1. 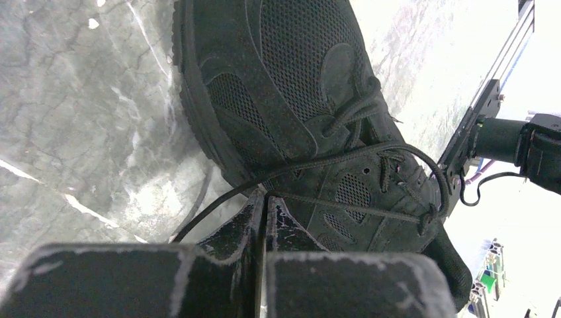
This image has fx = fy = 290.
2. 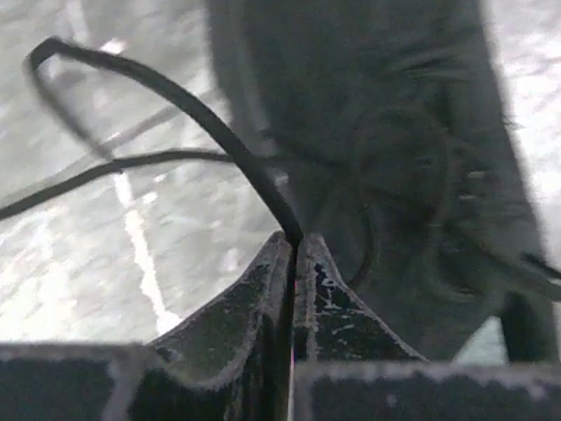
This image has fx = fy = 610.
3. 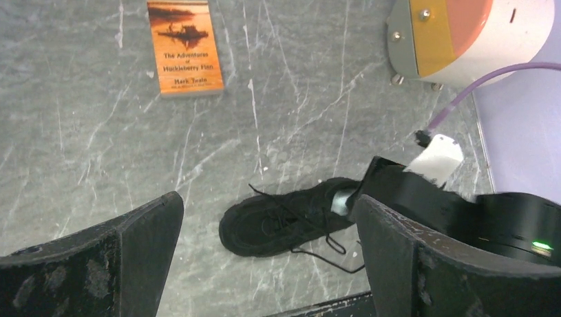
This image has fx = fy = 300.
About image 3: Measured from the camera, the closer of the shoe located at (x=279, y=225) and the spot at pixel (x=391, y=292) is the spot at pixel (x=391, y=292).
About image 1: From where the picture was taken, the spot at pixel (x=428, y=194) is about 16.2cm away.
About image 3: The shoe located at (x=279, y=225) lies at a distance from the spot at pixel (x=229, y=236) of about 8.1cm.
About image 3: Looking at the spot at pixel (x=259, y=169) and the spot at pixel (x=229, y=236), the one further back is the spot at pixel (x=259, y=169).
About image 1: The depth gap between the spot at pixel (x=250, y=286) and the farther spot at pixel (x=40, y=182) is 6.1cm.
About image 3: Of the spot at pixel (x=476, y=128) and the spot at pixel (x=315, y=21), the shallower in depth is the spot at pixel (x=315, y=21).
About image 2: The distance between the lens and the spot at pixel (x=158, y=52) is 23.5cm.
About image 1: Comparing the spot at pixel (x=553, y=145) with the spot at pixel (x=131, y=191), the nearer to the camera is the spot at pixel (x=131, y=191).
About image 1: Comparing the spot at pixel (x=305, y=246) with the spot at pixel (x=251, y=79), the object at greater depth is the spot at pixel (x=251, y=79).
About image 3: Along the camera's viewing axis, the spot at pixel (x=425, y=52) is 58.9cm out.
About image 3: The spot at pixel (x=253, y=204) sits 49.9cm from the camera.
